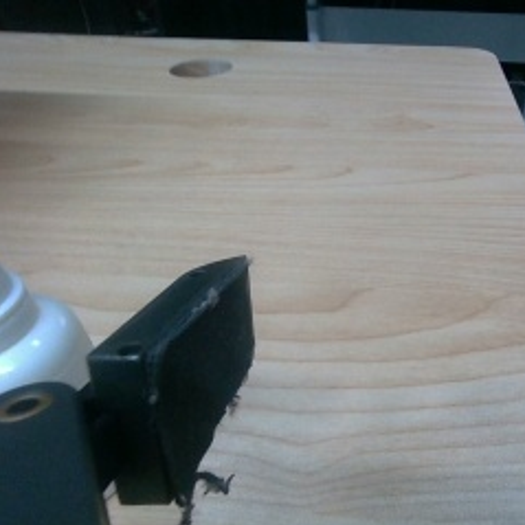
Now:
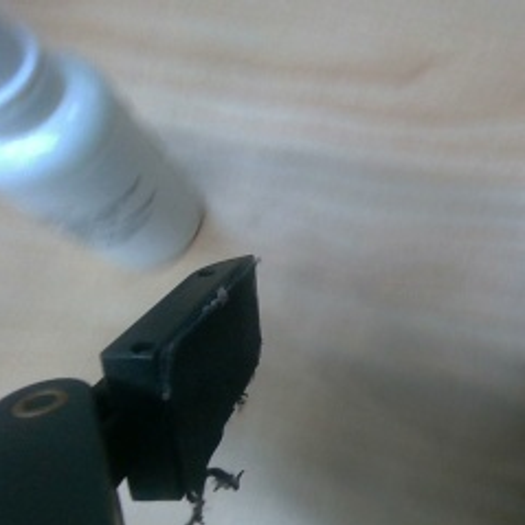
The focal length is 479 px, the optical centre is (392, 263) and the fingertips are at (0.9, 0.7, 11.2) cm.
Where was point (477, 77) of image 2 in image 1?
[396, 303]
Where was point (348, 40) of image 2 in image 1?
[284, 286]
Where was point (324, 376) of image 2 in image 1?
out of view
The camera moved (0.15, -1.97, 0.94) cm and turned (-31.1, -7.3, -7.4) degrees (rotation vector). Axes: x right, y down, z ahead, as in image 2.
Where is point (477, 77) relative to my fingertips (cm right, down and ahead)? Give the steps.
Match in image 1: (396, 303)
Lens distortion: small
Corrected for the turn = (396, 303) rotated by (31.1, 7.3, 7.4) degrees = (476, 30)
Parallax in y = 30 - 77 = -47 px
Pixels from centre = 30 - 263 = -233 px
Depth = (focal length * move down - pixels from centre * move ahead) / parallax = (479 * (-1.97) - (-233) * 0.94) / (-47) = (-943.63 - (-219.02)) / (-47) = -724.61 / (-47) = 15.4 cm
Right of the camera = (x - centre x) * depth / focal length = (477 - 392) * 15.4 / 479 = 2.7 cm
Down from the camera = (y - centre y) * depth / focal length = (77 - 263) * 15.4 / 479 = -6.0 cm
Offset = (right, down, depth) - fingertips = (2.7, -6.0, 15.4) - (0.9, 0.7, 11.2) = (1.8, -6.7, 4.2) cm
Between the fingers? no
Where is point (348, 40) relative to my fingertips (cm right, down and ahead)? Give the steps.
Match in image 1: (284, 286)
Lens distortion: small
Corrected for the turn = (284, 286) rotated by (31.1, 7.3, 7.4) degrees = (354, -5)
Parallax in y = -5 - 40 = -45 px
Pixels from centre = -5 - 263 = -268 px
Depth = (focal length * move down - pixels from centre * move ahead) / parallax = (479 * (-1.97) - (-268) * 0.94) / (-45) = (-943.63 - (-251.92)) / (-45) = -691.71 / (-45) = 15.4 cm
Right of the camera = (x - centre x) * depth / focal length = (348 - 392) * 15.4 / 479 = -1.4 cm
Down from the camera = (y - centre y) * depth / focal length = (40 - 263) * 15.4 / 479 = -7.2 cm
Offset = (right, down, depth) - fingertips = (-1.4, -7.2, 15.4) - (0.9, 0.7, 11.2) = (-2.3, -7.9, 4.2) cm
Between the fingers? no
